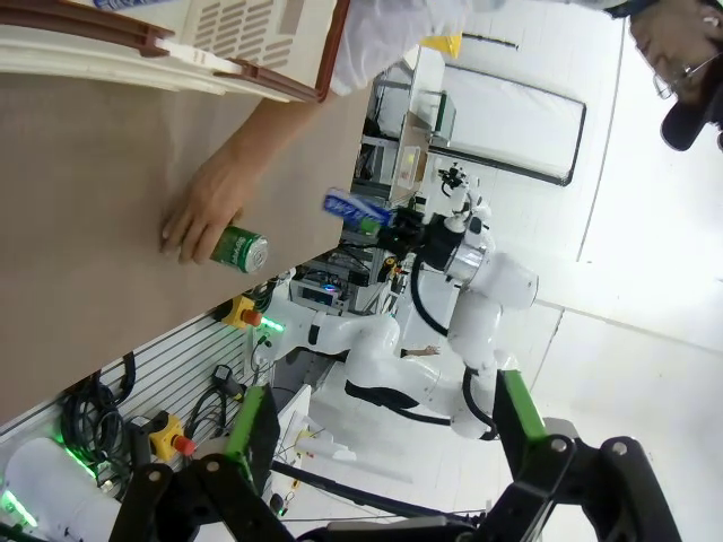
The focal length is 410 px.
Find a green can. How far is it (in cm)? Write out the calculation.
Pixel: (242, 248)
Endpoints: (235, 267), (249, 232)
Apparent size = √((249 − 235)² + (267 − 232)²) = 38 px
Actual size ≈ 5.3 cm
Distance from the camera = focal length × actual size / apparent size = 410 × 5.3 / 38 = 57.2 cm
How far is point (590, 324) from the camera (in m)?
4.298
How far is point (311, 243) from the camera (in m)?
1.043
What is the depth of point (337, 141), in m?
1.012
